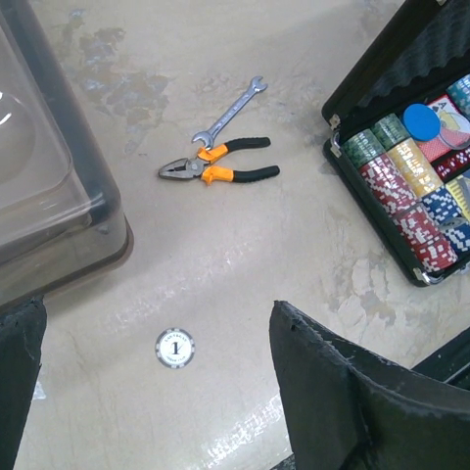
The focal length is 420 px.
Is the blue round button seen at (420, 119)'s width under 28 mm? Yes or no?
no
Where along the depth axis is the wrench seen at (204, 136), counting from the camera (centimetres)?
Estimated at 49.9 cm.
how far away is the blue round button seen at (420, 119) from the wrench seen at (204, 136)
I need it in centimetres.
Looks like 26.8 cm.
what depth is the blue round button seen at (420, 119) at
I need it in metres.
0.512 m.
